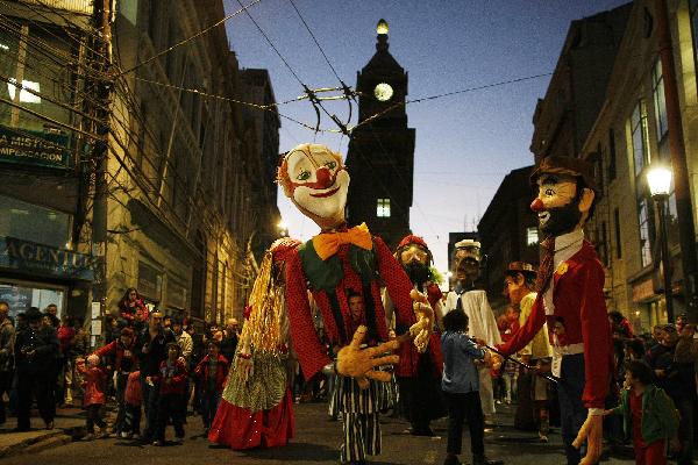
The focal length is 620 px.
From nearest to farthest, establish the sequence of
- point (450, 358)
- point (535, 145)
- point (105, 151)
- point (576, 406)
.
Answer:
point (576, 406)
point (450, 358)
point (105, 151)
point (535, 145)

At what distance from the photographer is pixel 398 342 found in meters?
3.75

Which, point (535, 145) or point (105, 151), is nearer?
point (105, 151)

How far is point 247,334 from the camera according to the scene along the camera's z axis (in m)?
7.84

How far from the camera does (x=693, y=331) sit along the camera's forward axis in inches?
307

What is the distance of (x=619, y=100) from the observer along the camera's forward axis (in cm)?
2355

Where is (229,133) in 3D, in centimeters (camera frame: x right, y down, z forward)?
(-667, -556, 3475)

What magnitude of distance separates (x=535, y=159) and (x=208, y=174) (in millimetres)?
30835

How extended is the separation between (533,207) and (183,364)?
6755 millimetres

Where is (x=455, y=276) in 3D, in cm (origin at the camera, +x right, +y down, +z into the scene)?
(133, 55, 777)

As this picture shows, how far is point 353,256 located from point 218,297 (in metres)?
28.7

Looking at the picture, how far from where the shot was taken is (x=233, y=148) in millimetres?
36562

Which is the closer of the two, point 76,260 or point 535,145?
point 76,260

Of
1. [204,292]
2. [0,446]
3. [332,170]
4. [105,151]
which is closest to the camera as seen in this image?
[332,170]

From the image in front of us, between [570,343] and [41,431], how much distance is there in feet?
26.8

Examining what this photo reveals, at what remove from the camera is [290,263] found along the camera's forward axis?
4191 millimetres

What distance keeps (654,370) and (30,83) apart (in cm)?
1354

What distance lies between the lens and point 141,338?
9.34 meters

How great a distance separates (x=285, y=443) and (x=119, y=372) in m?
3.45

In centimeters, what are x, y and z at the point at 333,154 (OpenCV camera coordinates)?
(-12, -59, 466)

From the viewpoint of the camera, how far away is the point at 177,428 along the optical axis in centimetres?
945

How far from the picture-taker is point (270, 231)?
58.5 metres
